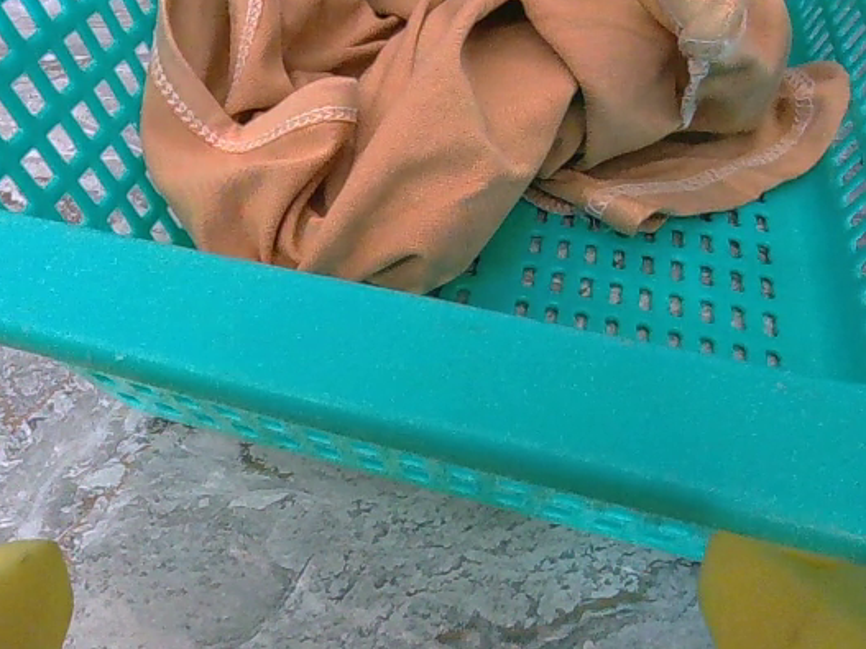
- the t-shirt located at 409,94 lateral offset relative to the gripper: 0.7 centimeters to the right
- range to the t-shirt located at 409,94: 16.0 centimeters
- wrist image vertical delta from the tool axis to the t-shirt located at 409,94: 5.6 centimeters up
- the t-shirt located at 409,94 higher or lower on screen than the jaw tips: higher
